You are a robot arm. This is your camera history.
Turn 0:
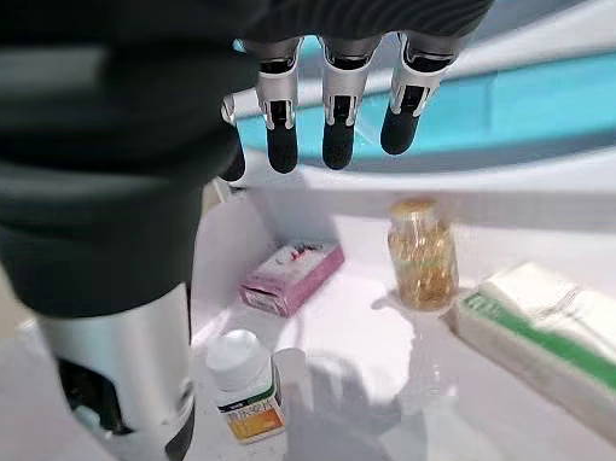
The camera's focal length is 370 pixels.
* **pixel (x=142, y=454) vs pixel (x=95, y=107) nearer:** pixel (x=95, y=107)
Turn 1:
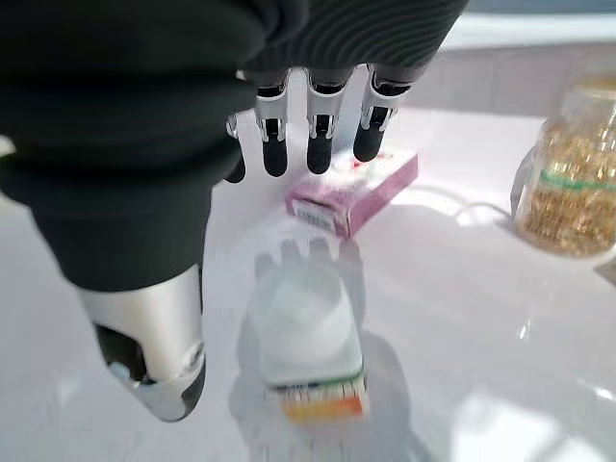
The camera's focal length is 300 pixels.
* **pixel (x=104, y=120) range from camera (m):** 0.041
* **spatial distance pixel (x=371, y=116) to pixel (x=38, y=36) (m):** 0.107
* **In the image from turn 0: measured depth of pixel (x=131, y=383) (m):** 0.063
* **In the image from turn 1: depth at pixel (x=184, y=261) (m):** 0.059
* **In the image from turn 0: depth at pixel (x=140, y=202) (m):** 0.049
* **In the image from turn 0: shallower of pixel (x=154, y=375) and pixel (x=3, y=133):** pixel (x=3, y=133)
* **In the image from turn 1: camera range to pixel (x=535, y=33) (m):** 0.129
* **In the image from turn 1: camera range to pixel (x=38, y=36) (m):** 0.036
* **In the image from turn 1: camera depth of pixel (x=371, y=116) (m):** 0.121
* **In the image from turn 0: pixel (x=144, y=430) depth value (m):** 0.070
